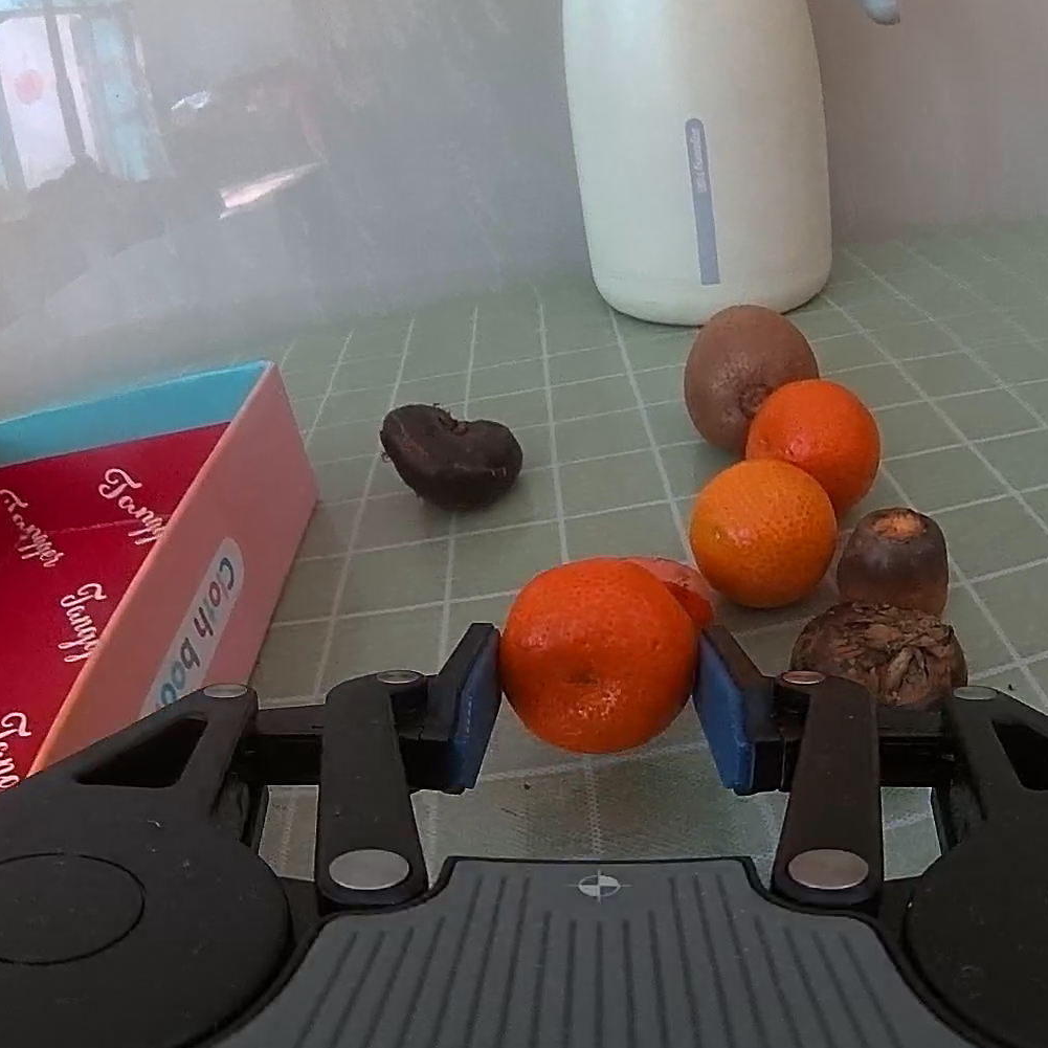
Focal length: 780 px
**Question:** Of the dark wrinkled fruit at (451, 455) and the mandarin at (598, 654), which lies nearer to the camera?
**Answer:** The mandarin, by the look of it.

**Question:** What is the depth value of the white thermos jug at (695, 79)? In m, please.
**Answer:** About 0.310 m from the camera.

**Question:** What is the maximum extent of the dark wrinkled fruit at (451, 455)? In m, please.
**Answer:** around 0.048 m

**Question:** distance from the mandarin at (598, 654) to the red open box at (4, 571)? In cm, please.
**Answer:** Somewhere around 29.3 cm.

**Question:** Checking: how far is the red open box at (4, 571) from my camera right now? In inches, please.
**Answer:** Looks like 10.4 in.

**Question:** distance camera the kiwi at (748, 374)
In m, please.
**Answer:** Roughly 0.244 m.

